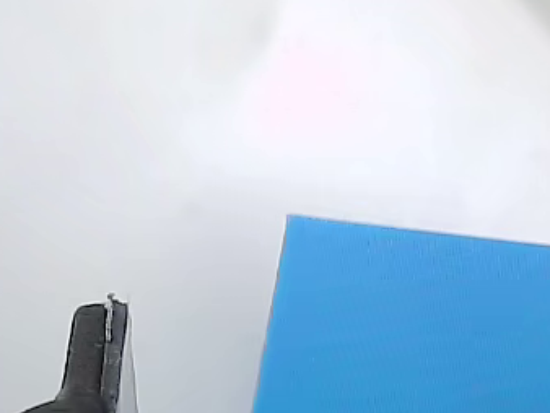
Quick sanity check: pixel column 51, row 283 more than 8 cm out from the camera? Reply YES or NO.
YES.
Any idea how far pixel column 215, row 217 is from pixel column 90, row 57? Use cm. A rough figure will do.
About 4 cm.
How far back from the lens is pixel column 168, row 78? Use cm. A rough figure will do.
About 21 cm.
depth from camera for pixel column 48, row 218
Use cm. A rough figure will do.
About 20 cm.
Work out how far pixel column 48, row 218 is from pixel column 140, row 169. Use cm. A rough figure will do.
About 2 cm.
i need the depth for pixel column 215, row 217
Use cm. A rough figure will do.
About 20 cm.
